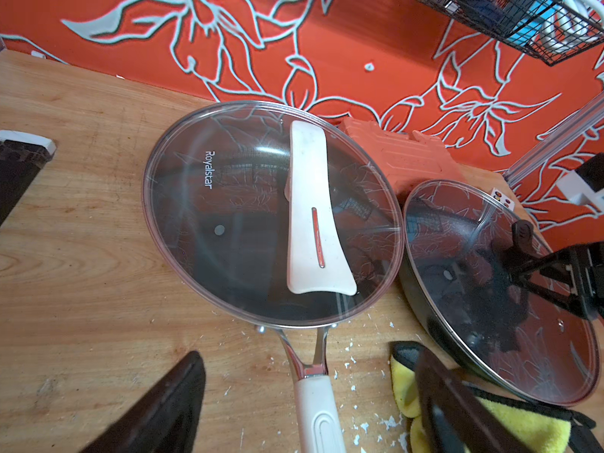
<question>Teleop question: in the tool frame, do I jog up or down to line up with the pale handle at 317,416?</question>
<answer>down</answer>
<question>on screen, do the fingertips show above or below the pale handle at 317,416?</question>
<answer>above</answer>
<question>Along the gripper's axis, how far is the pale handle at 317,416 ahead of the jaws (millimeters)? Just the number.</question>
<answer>41</answer>
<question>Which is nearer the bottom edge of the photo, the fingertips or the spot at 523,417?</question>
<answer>the spot at 523,417</answer>
